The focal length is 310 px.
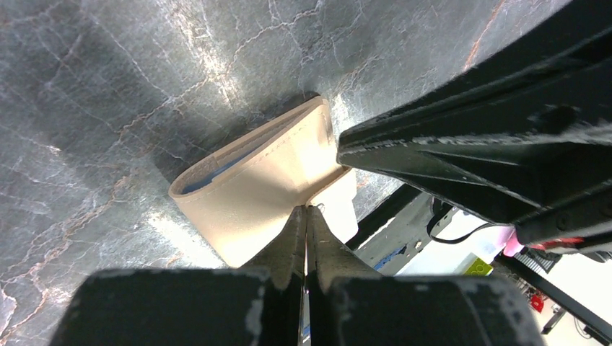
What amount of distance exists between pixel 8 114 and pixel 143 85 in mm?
35

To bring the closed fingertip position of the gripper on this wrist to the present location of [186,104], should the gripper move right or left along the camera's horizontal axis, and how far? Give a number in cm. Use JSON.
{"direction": "left", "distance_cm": 4.3}

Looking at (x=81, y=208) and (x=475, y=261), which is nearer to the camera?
(x=81, y=208)

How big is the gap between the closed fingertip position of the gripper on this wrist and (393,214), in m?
0.145

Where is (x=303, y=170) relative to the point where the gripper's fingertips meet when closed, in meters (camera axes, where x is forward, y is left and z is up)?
(-0.005, 0.002, 0.020)

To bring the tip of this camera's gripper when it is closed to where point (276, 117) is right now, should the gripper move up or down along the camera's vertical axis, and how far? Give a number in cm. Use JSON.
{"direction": "up", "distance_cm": 4.4}

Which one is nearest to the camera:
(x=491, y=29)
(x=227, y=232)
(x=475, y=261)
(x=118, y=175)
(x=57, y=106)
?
(x=57, y=106)

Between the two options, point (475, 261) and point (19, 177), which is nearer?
point (19, 177)

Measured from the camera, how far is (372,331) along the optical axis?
2.9cm

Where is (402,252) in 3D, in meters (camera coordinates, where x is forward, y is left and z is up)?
(0.320, -0.093, -0.080)

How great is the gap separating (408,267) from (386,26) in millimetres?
303

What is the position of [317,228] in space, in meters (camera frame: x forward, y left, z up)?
(0.112, -0.002, -0.019)

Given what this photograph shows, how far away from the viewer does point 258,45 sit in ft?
0.379

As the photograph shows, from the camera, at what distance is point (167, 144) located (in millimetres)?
115

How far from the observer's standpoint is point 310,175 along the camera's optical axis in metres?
0.149

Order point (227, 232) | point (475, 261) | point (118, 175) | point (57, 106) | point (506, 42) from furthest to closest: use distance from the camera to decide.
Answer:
point (475, 261) → point (506, 42) → point (227, 232) → point (118, 175) → point (57, 106)

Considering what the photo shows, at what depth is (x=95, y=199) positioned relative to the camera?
110 mm

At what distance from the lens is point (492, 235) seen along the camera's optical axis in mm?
582

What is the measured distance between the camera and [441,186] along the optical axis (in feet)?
0.447

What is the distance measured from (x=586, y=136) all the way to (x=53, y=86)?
142 millimetres

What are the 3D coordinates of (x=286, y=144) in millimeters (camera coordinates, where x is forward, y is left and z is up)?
(131, 10, 13)

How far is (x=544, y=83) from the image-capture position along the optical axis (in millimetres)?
88

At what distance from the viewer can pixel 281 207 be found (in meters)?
0.148

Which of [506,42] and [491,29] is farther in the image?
[506,42]

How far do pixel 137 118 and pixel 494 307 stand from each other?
0.111 m

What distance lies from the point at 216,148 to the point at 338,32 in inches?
2.81

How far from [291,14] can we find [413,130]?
0.063 meters
